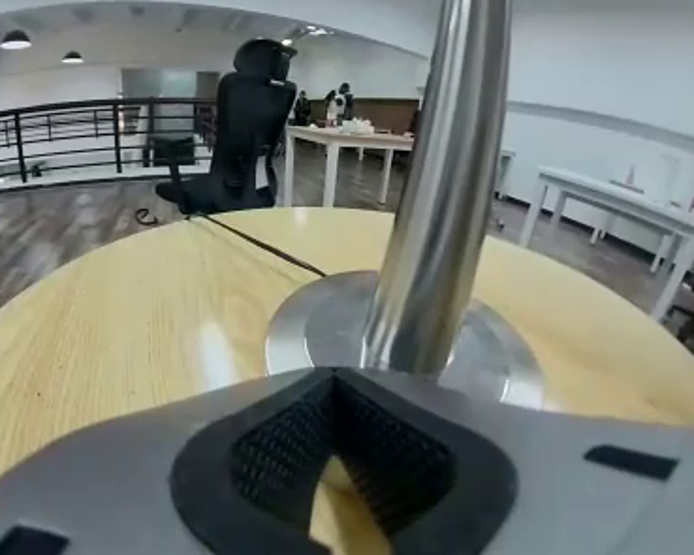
In terms of distance from the camera, does the point at 583,237 exceed the point at 81,200? Reply YES or NO.
=> YES
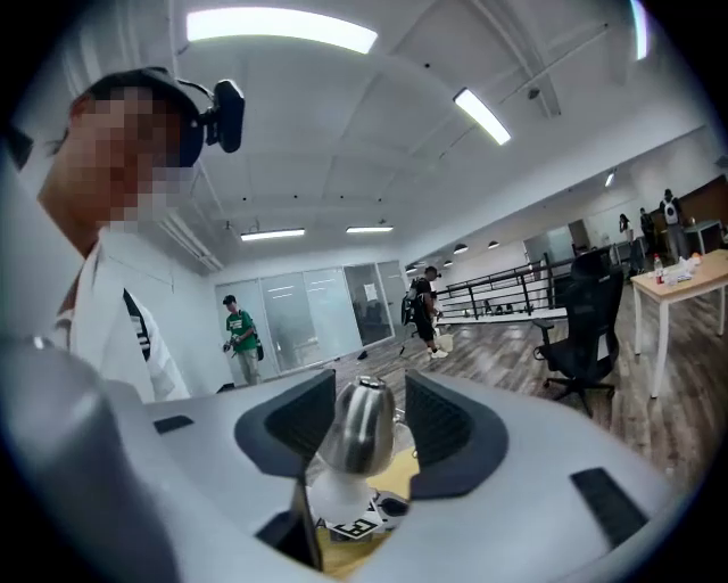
In terms of distance from the camera, does the point at 474,362 exceed the point at 336,174? Reply YES or NO.
=> NO
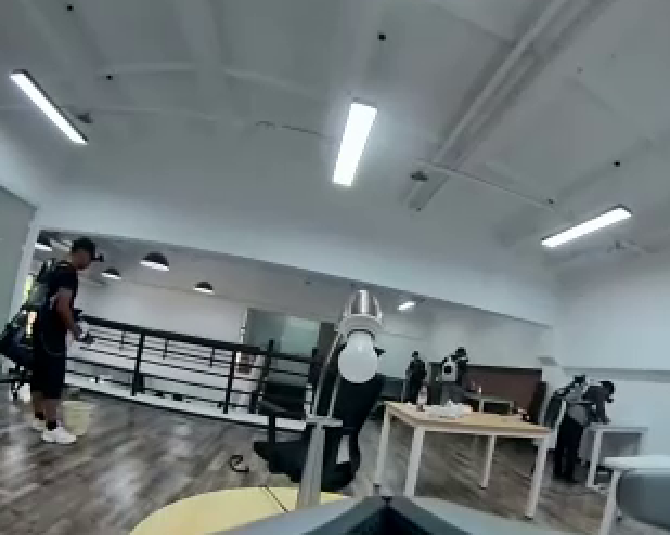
In terms of distance from the camera, does the point at 176,276 exceed the point at 395,133? Reply YES or NO.
=> YES
